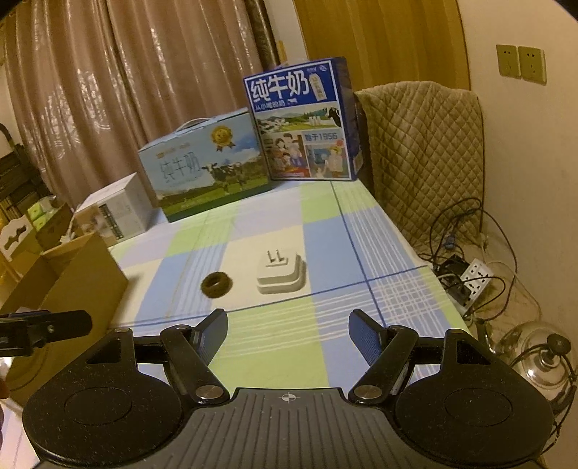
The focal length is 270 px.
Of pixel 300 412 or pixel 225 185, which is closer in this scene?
pixel 300 412

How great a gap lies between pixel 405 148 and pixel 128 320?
74.1cm

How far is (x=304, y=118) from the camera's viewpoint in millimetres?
541

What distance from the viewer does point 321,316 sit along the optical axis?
1.066 ft

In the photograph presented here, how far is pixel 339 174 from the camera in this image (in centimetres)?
59.3

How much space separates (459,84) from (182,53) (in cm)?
136.7

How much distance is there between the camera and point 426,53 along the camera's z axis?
53.2 centimetres

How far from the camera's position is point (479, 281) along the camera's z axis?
571 millimetres

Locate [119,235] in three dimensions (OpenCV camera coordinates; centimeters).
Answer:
(-45.2, -3.9, 62.6)

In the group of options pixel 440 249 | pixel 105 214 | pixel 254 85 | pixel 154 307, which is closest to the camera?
pixel 154 307

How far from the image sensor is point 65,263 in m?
0.433

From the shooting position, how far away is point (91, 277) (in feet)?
1.207

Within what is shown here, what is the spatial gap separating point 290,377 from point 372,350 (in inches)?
7.73

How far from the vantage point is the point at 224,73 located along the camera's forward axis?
118.8 centimetres

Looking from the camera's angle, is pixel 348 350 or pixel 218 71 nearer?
pixel 348 350

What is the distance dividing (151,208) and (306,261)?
1.807 ft

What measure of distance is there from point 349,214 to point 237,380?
34.9 cm

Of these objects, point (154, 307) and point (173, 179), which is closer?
point (154, 307)

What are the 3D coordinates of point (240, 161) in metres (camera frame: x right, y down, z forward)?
(-0.109, -0.203, 0.591)

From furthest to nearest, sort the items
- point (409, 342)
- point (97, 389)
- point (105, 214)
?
point (105, 214) > point (409, 342) > point (97, 389)

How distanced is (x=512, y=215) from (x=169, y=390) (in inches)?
35.45

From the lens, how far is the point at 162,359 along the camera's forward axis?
8.2 cm

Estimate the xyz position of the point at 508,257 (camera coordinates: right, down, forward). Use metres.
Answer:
(0.703, 0.024, 0.650)
